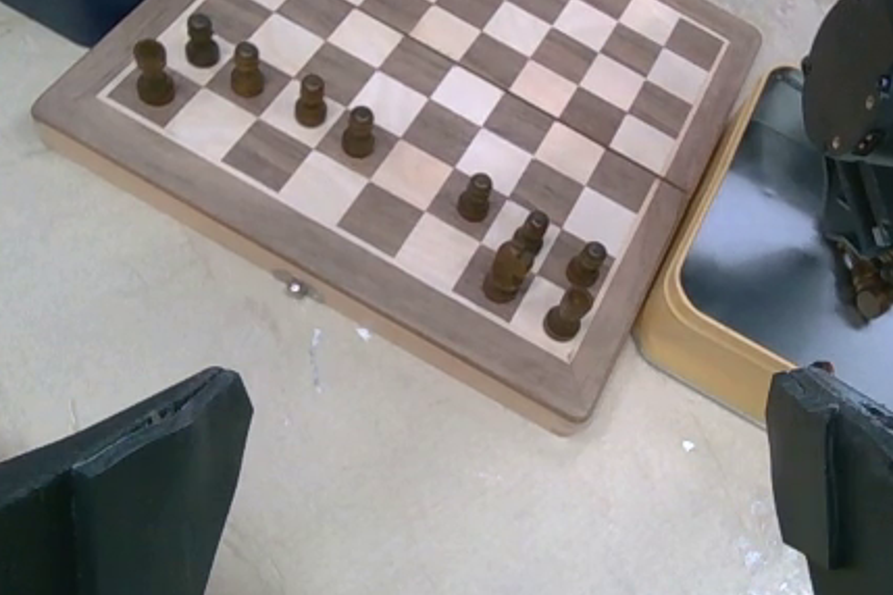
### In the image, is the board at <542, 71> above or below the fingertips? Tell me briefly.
The board at <542, 71> appears above the fingertips in the image.

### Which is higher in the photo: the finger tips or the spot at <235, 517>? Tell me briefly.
The finger tips are higher in the photo.

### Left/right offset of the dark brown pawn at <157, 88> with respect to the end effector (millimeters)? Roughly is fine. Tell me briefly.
Roughly 179 mm left for the dark brown pawn at <157, 88>.

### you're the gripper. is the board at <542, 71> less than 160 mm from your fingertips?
no

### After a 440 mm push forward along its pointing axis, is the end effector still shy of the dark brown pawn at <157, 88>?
no

